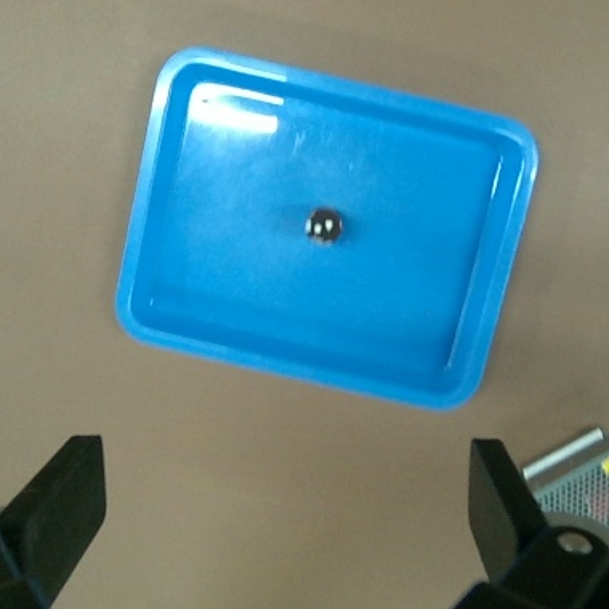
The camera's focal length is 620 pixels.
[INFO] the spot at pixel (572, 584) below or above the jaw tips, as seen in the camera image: Below.
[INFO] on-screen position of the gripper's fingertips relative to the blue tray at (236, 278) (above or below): Below.
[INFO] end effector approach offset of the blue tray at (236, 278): 41 cm.
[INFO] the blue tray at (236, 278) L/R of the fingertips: Left.
